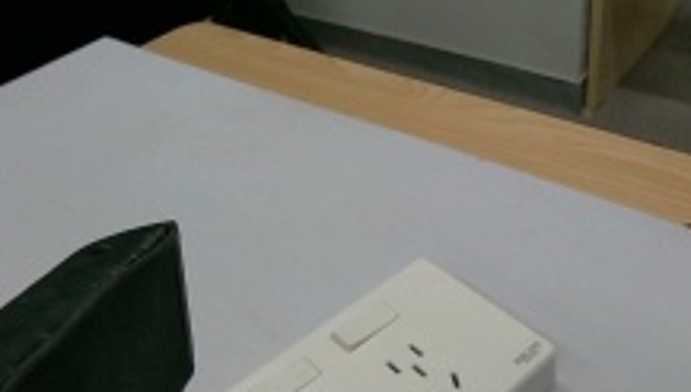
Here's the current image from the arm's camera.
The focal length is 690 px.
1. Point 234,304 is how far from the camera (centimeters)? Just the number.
36.7
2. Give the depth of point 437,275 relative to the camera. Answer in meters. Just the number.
0.325
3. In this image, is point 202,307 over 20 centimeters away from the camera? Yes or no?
yes
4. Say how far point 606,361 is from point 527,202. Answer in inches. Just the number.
4.8
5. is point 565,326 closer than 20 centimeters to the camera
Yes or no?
no
